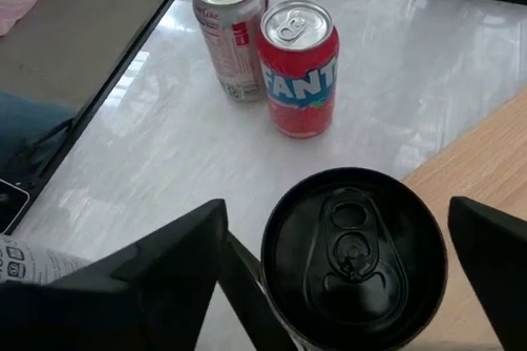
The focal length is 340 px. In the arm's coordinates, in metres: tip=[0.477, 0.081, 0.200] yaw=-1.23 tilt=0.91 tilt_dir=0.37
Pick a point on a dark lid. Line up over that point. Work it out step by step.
Dark lid: pixel (354, 255)
Spot straight below the gripper: (336, 217)
Offset right in the image ≈ 0.004 m
Offset up in the image ≈ -0.012 m
Image right, in the arm's axes = (cos(yaw), sin(yaw)) = (cos(-1.23), sin(-1.23)) = (0.334, -0.942)
Image up, in the arm's axes = (-sin(yaw), cos(yaw)) = (0.942, 0.334)
Move = offset right × image right + offset up × image up = 0.004 × (0.334, -0.942) + (-0.012) × (0.942, 0.334) = (-0.010, -0.008) m
Target = tip + move = (0.477, 0.081) + (-0.010, -0.008) = (0.467, 0.073) m
Length of the move = √((-0.010)² + (-0.008)²) = 0.013 m
Already lined up (within 0.02 m)? 0.013 < 0.02, so yes
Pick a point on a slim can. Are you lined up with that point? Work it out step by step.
Slim can: pixel (6, 260)
Spot straight below the gripper: (336, 217)
Offset right in the image ≈ -0.159 m
Offset up in the image ≈ 0.002 m
Image right, in the arm's axes = (cos(yaw), sin(yaw)) = (cos(-1.23), sin(-1.23)) = (0.334, -0.942)
Image up, in the arm's axes = (-sin(yaw), cos(yaw)) = (0.942, 0.334)
Move = offset right × image right + offset up × image up = -0.159 × (0.334, -0.942) + 0.002 × (0.942, 0.334) = (-0.051, 0.150) m
Target = tip + move = (0.477, 0.081) + (-0.051, 0.150) = (0.426, 0.231) m
Length of the move = √((-0.051)² + 0.150²) = 0.158 m
Lined up (within 0.02 m)? 0.158 ≥ 0.02, so no
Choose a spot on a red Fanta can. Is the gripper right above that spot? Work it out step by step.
Red Fanta can: pixel (298, 42)
Spot straight below the gripper: (336, 217)
Offset right in the image ≈ -0.018 m
Offset up in the image ≈ 0.159 m
Image right, in the arm's axes = (cos(yaw), sin(yaw)) = (cos(-1.23), sin(-1.23)) = (0.334, -0.942)
Image up, in the arm's axes = (-sin(yaw), cos(yaw)) = (0.942, 0.334)
Move = offset right × image right + offset up × image up = -0.018 × (0.334, -0.942) + 0.159 × (0.942, 0.334) = (0.144, 0.070) m
Target = tip + move = (0.477, 0.081) + (0.144, 0.070) = (0.621, 0.151) m
Length of the move = √(0.144² + 0.070²) = 0.160 m
Lined up (within 0.02 m)? 0.160 ≥ 0.02, so no
